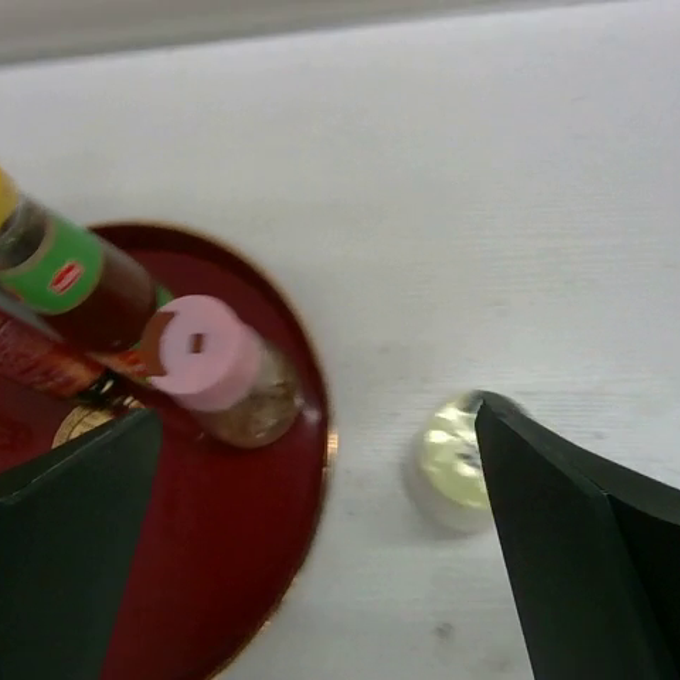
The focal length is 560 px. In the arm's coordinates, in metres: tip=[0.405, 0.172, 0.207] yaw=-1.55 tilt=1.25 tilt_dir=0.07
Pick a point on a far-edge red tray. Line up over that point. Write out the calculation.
Far-edge red tray: at (234, 516)
Going straight down, the gripper lands at: (378, 494)
Gap right in the image ~ -0.085 m
Gap up in the image ~ -0.011 m
Image right, in the arm's axes = (cos(yaw), sin(yaw)) = (cos(-1.55), sin(-1.55)) = (0.021, -1.000)
Image up, in the arm's axes = (-sin(yaw), cos(yaw)) = (1.000, 0.021)
Move = gap right * image right + gap up * image up = -0.085 * (0.021, -1.000) + (-0.011) * (1.000, 0.021) = (-0.013, 0.085) m
New position = tip + move = (0.405, 0.172) + (-0.013, 0.085) = (0.392, 0.257) m
Length of the move = sqrt((-0.013)**2 + 0.085**2) = 0.086 m
Lined up to begin with (within 0.02 m)? 0.086 >= 0.02, so no
